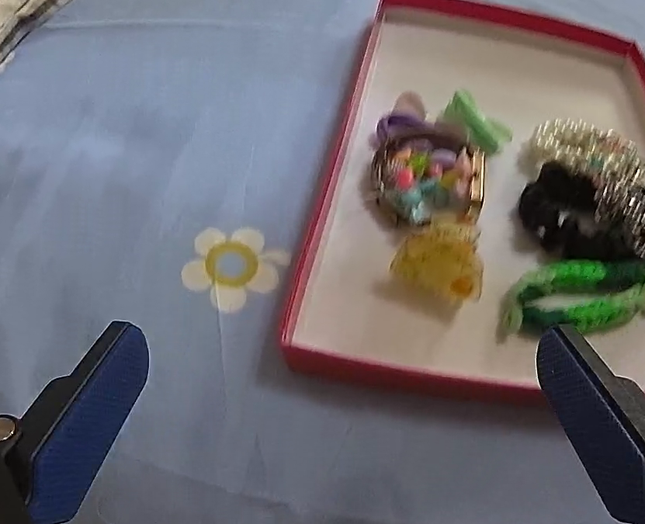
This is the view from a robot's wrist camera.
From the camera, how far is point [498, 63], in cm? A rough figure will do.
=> 31
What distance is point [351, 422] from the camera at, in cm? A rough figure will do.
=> 19
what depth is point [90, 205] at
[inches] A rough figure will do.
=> 10
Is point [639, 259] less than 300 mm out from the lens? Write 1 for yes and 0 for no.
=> 1
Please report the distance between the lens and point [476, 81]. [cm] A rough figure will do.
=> 30
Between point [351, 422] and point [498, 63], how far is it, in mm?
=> 268
